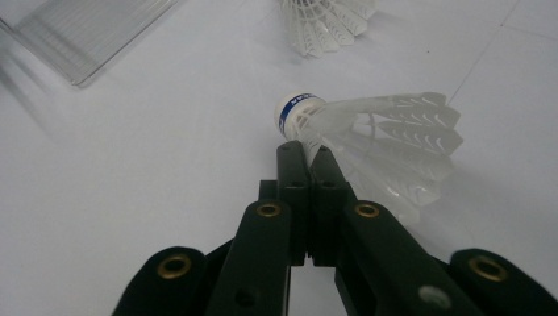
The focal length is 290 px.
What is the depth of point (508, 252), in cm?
12.5
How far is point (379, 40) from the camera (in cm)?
19.5
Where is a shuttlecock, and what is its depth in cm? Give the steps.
Pixel: (327, 23)
Edge pixels: (287, 28), (366, 28)
Size in the image = 366 − 287 = 79 px
Real size ≈ 5.8 cm
Depth = focal length × real size / size in the image = 290 × 5.8 / 79 = 21.3 cm
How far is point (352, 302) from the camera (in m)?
0.067
